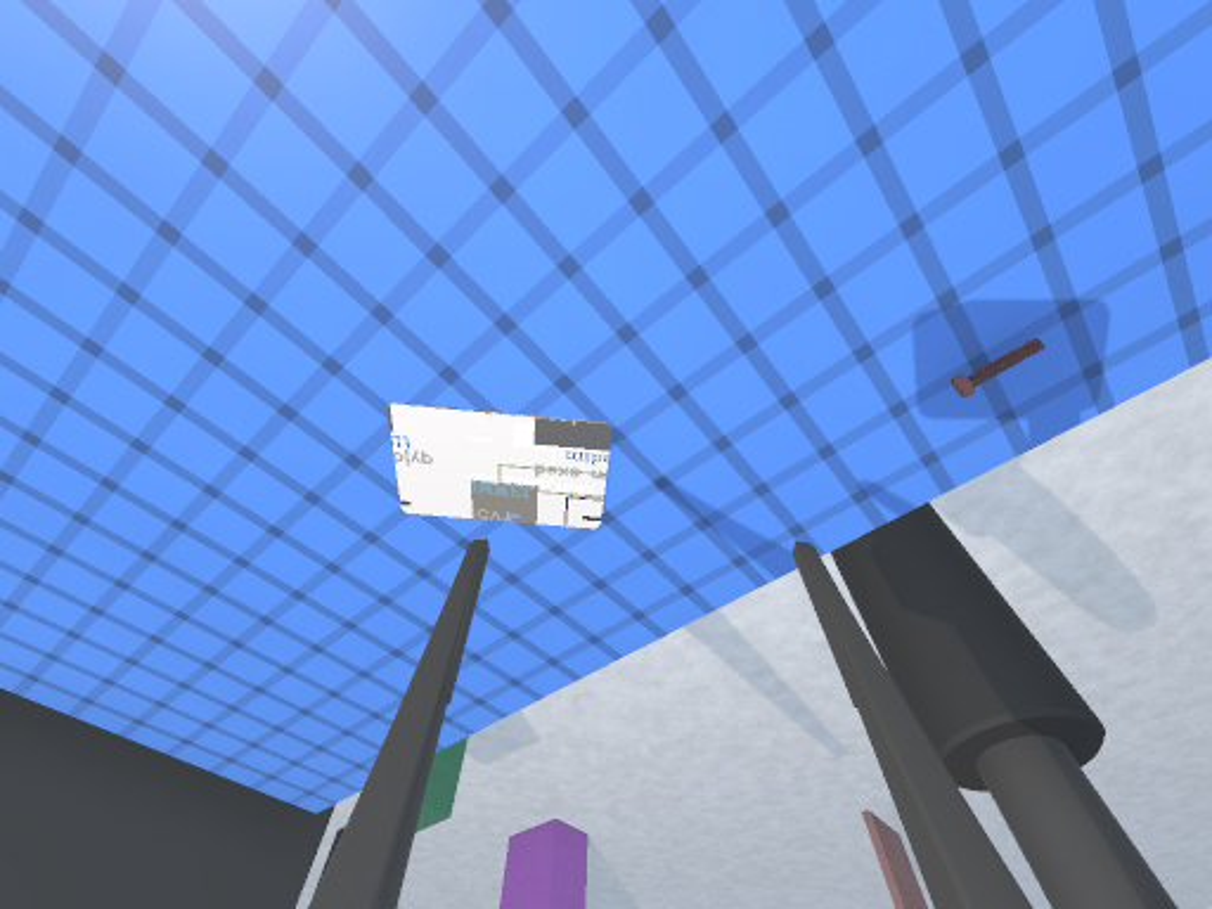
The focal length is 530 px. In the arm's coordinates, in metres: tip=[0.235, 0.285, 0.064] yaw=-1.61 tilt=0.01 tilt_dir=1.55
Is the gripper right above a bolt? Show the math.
Bolt: pixel (995, 368)
Spot straight below the gripper: (631, 399)
Offset right in the image ≈ 0.126 m
Offset up in the image ≈ 0.017 m
Image right, in the arm's axes = (cos(yaw), sin(yaw)) = (cos(-1.61), sin(-1.61)) = (-0.039, -0.999)
Image up, in the arm's axes = (-sin(yaw), cos(yaw)) = (0.999, -0.039)
Move = offset right × image right + offset up × image up = 0.126 × (-0.039, -0.999) + 0.017 × (0.999, -0.039) = (0.012, -0.127) m
Goal = tip + move = (0.235, 0.285) + (0.012, -0.127) = (0.247, 0.158) m
Distance to move = √(0.012² + (-0.127)²) = 0.128 m
Lined up (within 0.02 m)? 0.128 ≥ 0.02, so no
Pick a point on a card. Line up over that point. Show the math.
Card: pixel (500, 465)
Spot straight below the gripper: (631, 399)
Offset right in the image ≈ -0.052 m
Offset up in the image ≈ -0.030 m
Image right, in the arm's axes = (cos(yaw), sin(yaw)) = (cos(-1.61), sin(-1.61)) = (-0.039, -0.999)
Image up, in the arm's axes = (-sin(yaw), cos(yaw)) = (0.999, -0.039)
Move = offset right × image right + offset up × image up = -0.052 × (-0.039, -0.999) + (-0.030) × (0.999, -0.039) = (-0.028, 0.053) m
Goal = tip + move = (0.235, 0.285) + (-0.028, 0.053) = (0.207, 0.338) m
Distance to move = √((-0.028)² + 0.053²) = 0.060 m
Lined up before the move (within 0.02 m)? 0.060 ≥ 0.02, so no
